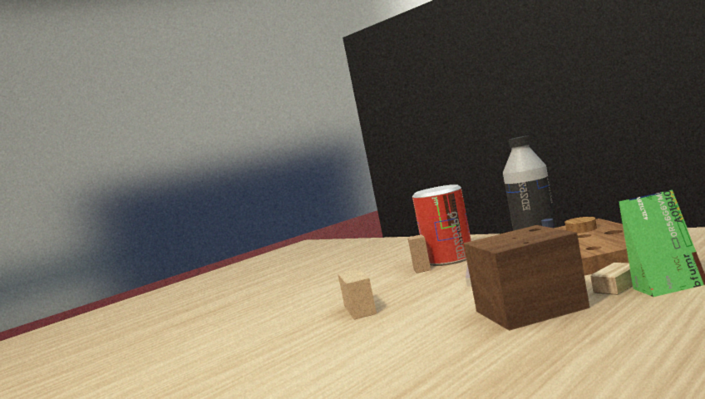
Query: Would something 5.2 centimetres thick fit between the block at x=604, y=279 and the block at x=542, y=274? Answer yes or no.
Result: No
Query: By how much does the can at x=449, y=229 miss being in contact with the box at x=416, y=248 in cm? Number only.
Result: 0.6
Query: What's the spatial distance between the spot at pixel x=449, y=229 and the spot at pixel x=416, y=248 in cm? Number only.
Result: 5.6
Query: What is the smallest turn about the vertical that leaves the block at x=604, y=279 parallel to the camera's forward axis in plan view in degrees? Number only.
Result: 54
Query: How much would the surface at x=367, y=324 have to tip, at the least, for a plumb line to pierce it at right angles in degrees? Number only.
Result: 0
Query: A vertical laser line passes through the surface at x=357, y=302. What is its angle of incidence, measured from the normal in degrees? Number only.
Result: 90
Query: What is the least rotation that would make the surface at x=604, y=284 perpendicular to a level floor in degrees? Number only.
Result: 0
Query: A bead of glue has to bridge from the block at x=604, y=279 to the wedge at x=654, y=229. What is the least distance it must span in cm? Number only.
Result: 0.4
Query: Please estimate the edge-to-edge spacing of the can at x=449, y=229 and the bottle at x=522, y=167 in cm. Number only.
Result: 7.1
